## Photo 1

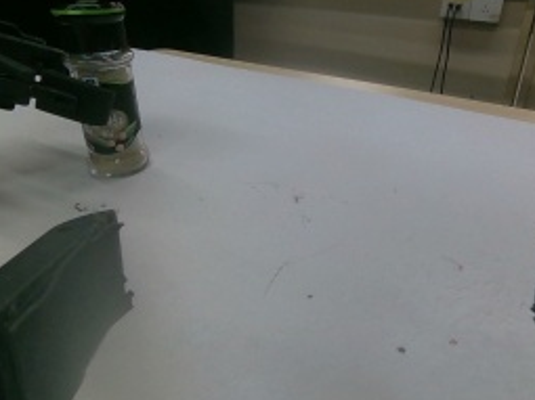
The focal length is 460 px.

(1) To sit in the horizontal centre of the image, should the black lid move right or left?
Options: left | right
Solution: right
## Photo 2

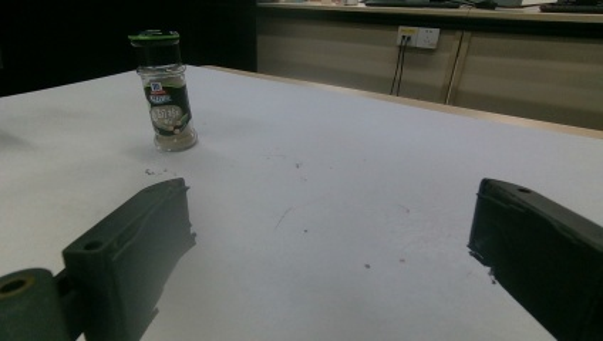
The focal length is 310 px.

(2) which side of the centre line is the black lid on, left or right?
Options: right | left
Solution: left
